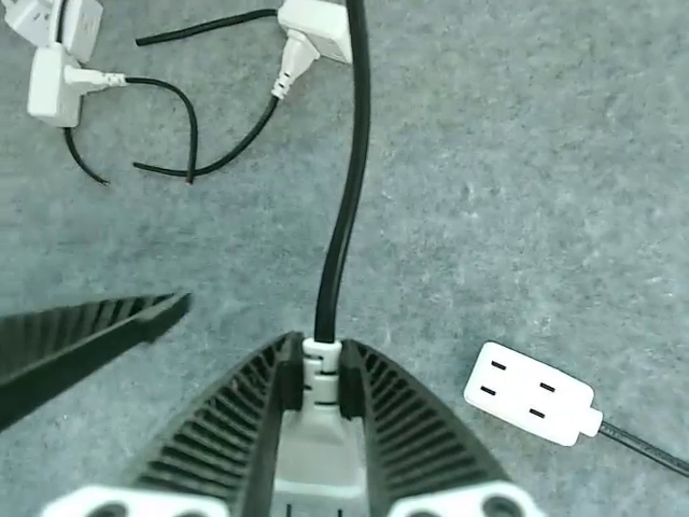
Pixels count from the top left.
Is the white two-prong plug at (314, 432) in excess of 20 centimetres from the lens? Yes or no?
no
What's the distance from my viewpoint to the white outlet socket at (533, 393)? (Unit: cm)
roughly 20.9 centimetres
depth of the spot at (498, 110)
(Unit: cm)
roughly 26.2 centimetres
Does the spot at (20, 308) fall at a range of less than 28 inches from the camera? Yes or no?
yes
